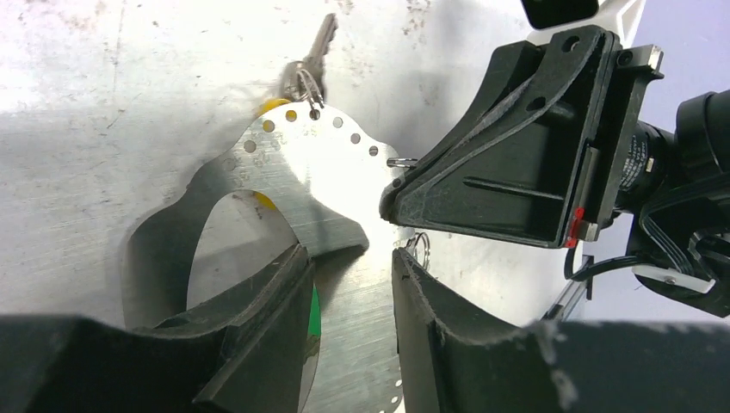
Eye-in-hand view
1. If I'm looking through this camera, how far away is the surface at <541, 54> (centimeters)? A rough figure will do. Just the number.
19
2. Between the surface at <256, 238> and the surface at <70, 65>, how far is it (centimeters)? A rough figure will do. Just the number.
9
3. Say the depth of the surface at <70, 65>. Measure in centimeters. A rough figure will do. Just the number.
11
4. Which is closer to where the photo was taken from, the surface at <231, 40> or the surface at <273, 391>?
surface at <273, 391>
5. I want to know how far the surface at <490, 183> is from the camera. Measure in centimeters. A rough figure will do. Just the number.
17
